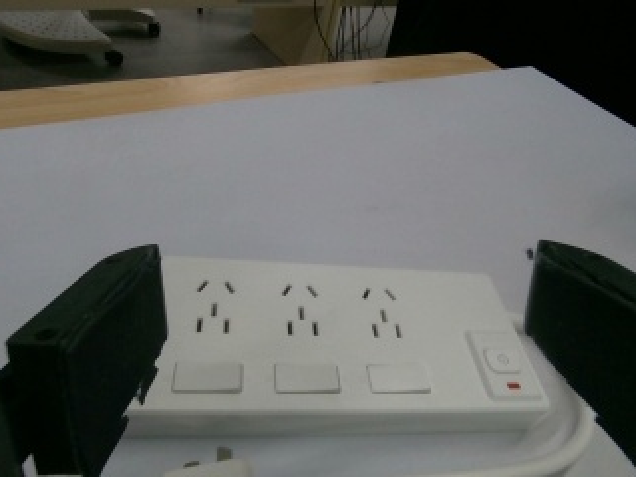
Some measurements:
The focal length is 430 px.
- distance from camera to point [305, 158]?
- About 14.2 inches.
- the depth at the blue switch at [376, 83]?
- Not in view.
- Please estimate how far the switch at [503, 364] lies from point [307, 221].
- About 6.0 inches.
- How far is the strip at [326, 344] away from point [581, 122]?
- About 18.9 inches.
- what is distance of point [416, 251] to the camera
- About 12.1 inches.
